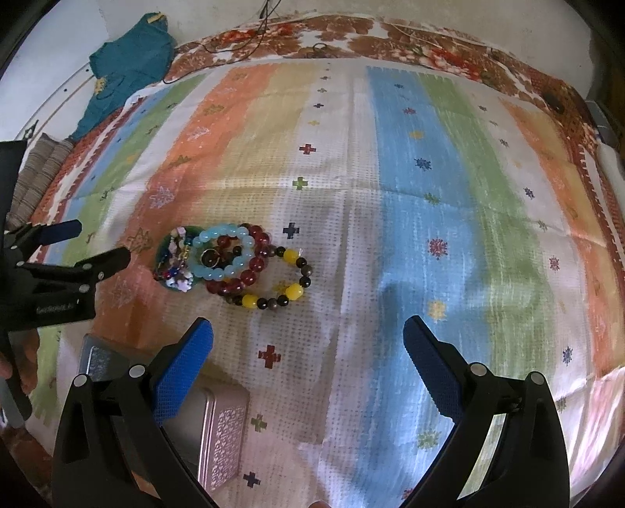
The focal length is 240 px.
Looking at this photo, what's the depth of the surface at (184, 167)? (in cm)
29 cm

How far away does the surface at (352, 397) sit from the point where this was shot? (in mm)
155 mm

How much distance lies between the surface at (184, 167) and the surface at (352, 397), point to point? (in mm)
338 mm

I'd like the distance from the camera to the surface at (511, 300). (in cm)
18 cm

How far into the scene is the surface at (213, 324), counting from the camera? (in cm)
20 cm

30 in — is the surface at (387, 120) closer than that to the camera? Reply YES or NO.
YES

